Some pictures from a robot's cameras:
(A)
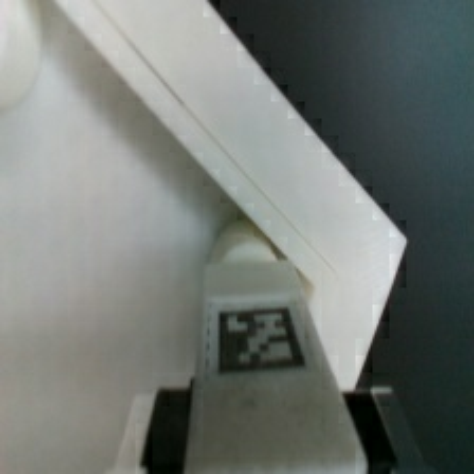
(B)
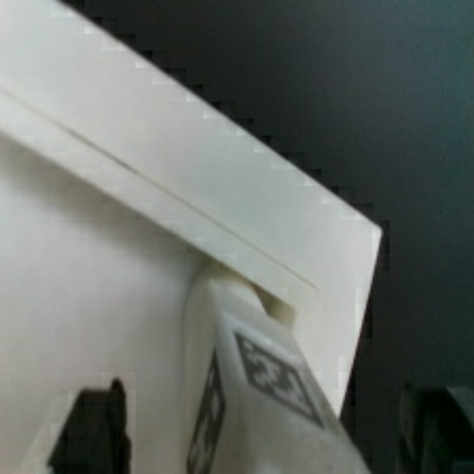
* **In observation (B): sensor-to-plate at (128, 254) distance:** 136 millimeters.
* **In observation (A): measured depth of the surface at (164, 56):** 115 millimeters.
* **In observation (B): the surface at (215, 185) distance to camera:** 113 millimeters.
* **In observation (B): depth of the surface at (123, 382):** 141 millimeters.
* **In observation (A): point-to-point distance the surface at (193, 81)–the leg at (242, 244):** 40 millimeters.
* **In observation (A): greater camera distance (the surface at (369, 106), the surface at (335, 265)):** The surface at (369, 106).
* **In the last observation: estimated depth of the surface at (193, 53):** 135 millimeters.
